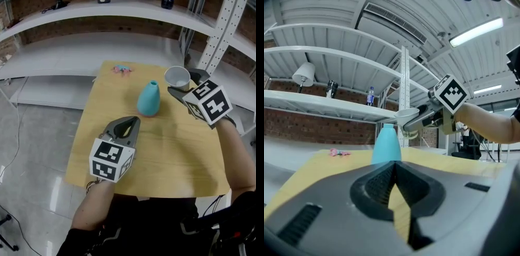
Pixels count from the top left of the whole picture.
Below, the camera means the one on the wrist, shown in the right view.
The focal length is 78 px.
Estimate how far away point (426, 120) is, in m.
0.194
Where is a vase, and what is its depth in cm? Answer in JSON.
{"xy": [386, 144], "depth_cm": 17.9}
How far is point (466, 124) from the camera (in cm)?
19.0
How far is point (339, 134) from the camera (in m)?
0.919
